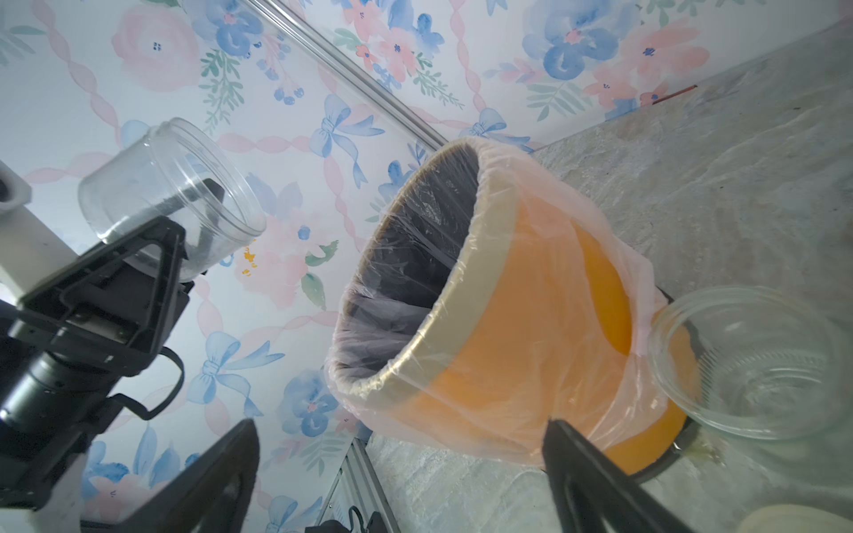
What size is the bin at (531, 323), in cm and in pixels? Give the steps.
Real size: about 27.2 cm
Edges: (358, 266), (646, 343)
Size in the image = sqrt((646 - 358)^2 + (343 - 266)^2) = 298 px
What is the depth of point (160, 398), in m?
0.58
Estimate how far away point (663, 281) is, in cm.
32.1
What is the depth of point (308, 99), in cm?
68.0
